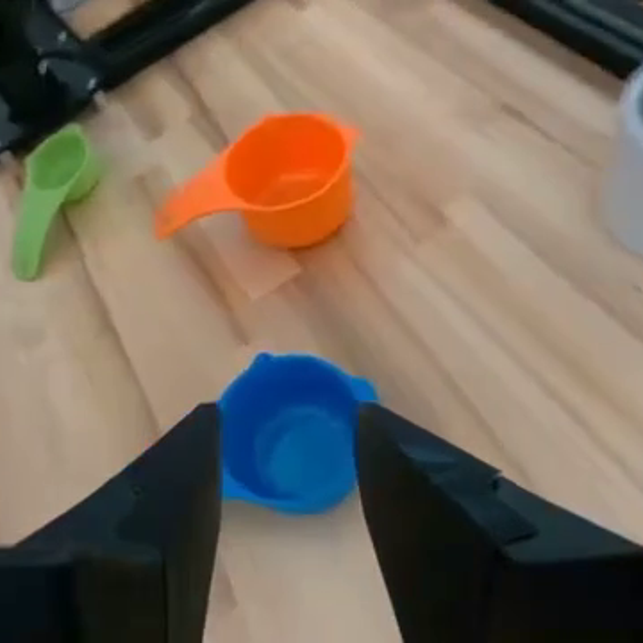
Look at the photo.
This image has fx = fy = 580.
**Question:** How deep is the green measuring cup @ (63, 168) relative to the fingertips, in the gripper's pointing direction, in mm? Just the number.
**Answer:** 415

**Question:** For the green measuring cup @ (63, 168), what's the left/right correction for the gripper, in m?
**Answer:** left by 0.163

